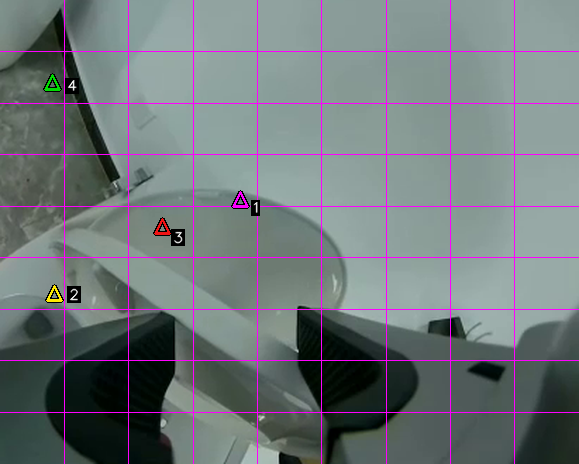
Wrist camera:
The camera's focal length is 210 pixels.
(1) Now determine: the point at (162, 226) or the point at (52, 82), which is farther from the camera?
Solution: the point at (52, 82)
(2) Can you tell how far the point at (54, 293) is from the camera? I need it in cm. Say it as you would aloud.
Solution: twenty-two centimetres
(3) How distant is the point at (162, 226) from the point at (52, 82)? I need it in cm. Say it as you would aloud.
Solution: ninety-seven centimetres
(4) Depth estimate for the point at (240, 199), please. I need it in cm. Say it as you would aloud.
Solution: twenty-three centimetres
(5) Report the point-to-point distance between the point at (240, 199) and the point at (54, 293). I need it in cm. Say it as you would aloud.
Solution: thirty-six centimetres
